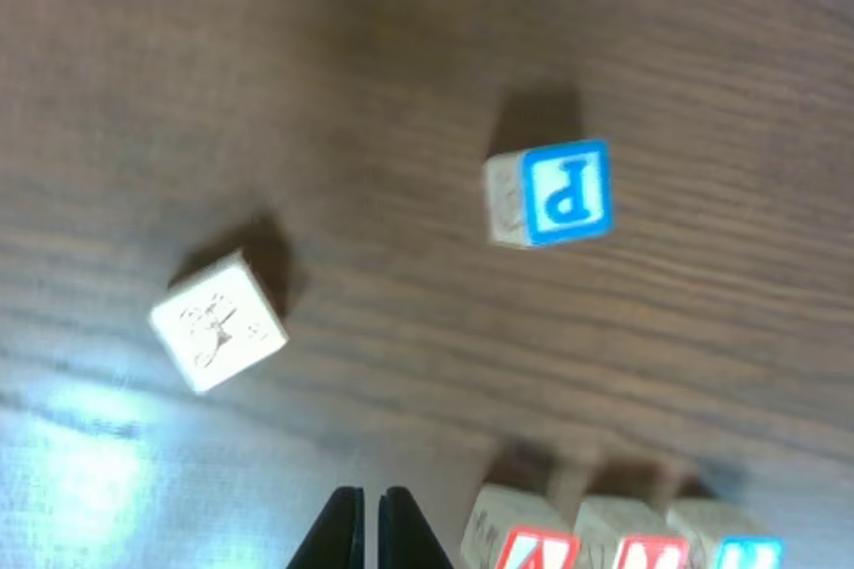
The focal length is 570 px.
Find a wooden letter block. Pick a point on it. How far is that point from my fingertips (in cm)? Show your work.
Where the fingertips would meet: at (362, 516), depth ≈ 9.5 cm
Wooden letter block: at (521, 547), depth ≈ 20.6 cm
Forward = object depth − fingertip depth = 20.6 − 9.5 = 11.1 cm
Right of the fingertips ≈ 5.7 cm
Down from the fingertips ≈ 5.1 cm
Distance = √(forward² + right² + down²) = √(11.1² + 5.7² + 5.1²) = 13.5 cm
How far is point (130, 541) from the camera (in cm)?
20.8
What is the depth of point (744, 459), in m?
0.255
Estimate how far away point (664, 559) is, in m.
0.218
